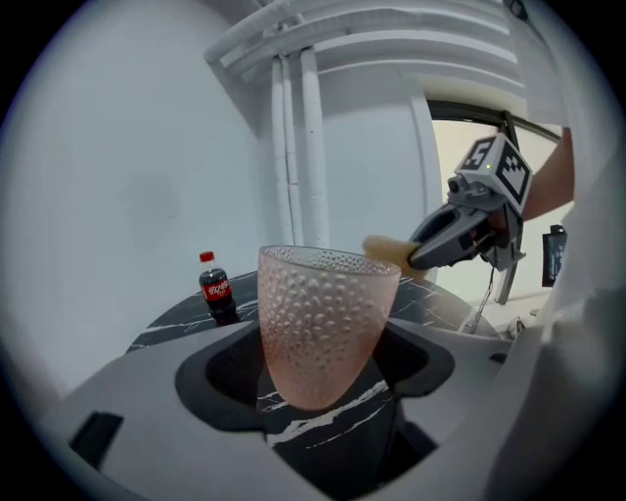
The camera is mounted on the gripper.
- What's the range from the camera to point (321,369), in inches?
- 2.9 inches
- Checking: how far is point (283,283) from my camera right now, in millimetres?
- 71 millimetres
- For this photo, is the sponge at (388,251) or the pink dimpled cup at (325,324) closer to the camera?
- the pink dimpled cup
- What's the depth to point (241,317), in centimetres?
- 30.7 centimetres
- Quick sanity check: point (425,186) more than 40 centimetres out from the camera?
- yes
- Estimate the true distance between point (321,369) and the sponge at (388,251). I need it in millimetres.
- 148 millimetres
